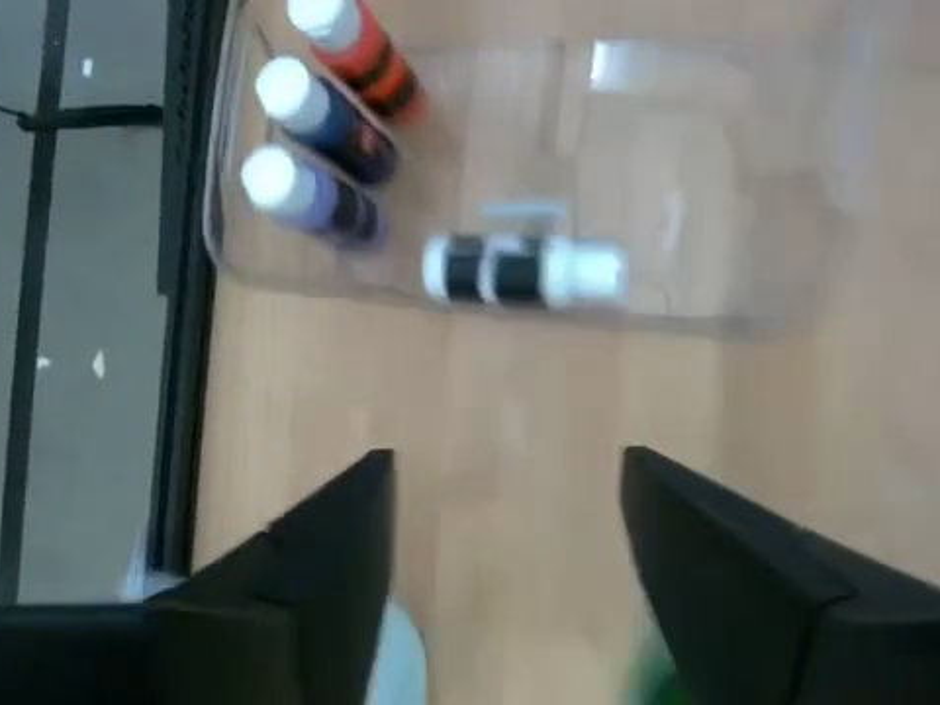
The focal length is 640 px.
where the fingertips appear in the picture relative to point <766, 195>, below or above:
below
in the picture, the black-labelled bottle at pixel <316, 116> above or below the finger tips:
above
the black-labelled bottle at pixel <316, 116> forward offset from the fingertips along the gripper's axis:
0.206 meters
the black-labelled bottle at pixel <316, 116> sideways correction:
0.069 meters to the left
